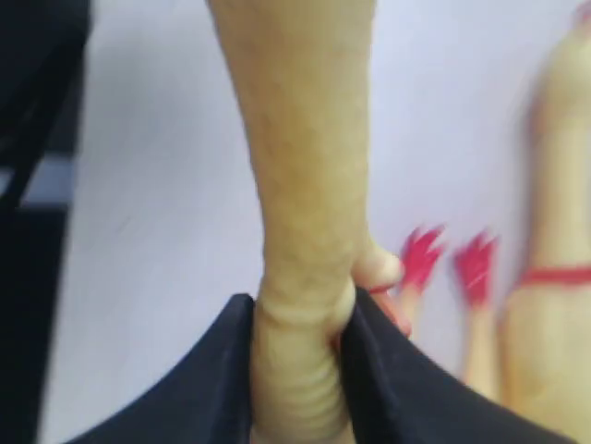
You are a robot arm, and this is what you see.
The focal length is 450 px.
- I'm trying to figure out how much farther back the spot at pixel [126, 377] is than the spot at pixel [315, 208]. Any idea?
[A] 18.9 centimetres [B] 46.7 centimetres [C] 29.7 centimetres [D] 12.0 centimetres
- [A]
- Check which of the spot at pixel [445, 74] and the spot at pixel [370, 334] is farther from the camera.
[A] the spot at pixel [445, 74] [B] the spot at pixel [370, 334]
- [A]
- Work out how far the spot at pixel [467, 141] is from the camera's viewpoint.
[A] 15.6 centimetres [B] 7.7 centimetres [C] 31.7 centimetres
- [C]
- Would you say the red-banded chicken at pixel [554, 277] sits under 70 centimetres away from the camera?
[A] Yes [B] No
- [A]
